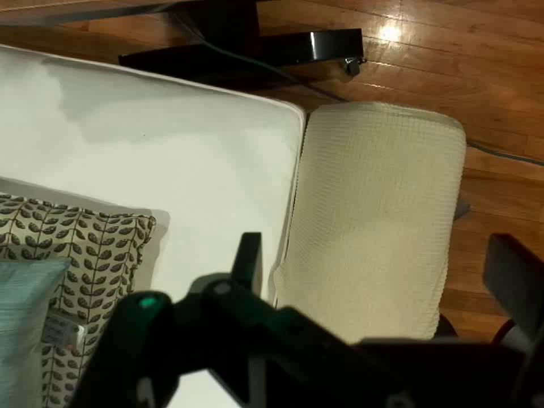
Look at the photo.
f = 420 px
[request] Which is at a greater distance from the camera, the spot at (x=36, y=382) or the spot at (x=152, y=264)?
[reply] The spot at (x=152, y=264), it's more distant.
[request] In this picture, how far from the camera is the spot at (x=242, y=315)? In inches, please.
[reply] 4.0 inches or so.
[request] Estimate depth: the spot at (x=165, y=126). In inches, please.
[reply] Maybe 29.3 inches.
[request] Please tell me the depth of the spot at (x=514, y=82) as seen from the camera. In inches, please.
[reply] 40.5 inches from the camera.
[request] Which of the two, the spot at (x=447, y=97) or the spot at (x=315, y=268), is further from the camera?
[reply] The spot at (x=447, y=97) is more distant.
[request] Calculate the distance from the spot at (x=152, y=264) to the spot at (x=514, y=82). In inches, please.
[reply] 38.2 inches or so.
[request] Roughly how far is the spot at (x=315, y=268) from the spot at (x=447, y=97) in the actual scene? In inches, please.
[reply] Close to 25.2 inches.
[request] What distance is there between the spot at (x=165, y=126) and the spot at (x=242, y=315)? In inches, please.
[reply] ~27.0 inches
